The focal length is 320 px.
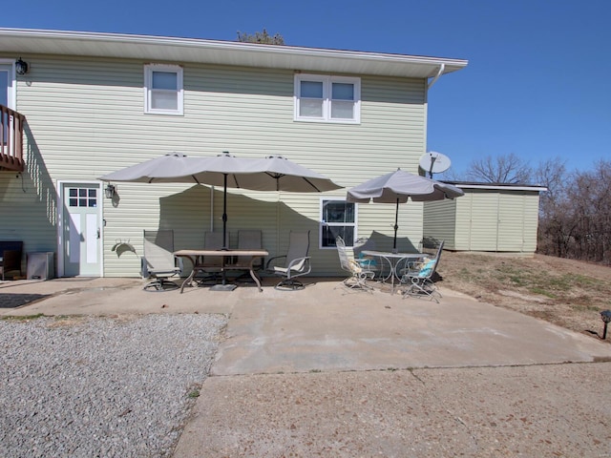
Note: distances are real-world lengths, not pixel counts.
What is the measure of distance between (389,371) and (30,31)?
8.87 metres

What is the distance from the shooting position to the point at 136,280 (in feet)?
23.6

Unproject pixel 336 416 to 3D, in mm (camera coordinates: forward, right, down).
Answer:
(2246, 217, 1314)

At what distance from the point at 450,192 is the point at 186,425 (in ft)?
19.2

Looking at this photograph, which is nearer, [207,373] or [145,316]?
[207,373]

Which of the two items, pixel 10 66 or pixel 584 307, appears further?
pixel 10 66

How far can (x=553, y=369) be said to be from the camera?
3053mm

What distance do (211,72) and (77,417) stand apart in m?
7.26

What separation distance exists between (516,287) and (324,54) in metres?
6.70

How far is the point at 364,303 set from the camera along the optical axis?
5.39 m

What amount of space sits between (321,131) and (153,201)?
14.0ft

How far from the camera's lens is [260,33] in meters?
19.0

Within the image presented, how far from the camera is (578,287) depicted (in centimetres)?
723

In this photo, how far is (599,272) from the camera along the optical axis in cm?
994

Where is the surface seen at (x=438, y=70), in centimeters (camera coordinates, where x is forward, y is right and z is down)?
(750, 311, -372)

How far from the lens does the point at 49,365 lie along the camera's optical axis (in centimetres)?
290

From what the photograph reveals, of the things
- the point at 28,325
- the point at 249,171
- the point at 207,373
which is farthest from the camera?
the point at 249,171

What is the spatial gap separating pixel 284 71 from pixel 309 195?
3.00 meters

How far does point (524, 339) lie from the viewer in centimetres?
385

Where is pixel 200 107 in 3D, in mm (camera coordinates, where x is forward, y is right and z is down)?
(7445, -2449, -2826)

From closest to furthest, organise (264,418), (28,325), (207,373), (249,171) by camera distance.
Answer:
1. (264,418)
2. (207,373)
3. (28,325)
4. (249,171)

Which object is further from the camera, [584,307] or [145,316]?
[584,307]

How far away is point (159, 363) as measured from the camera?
3014 millimetres
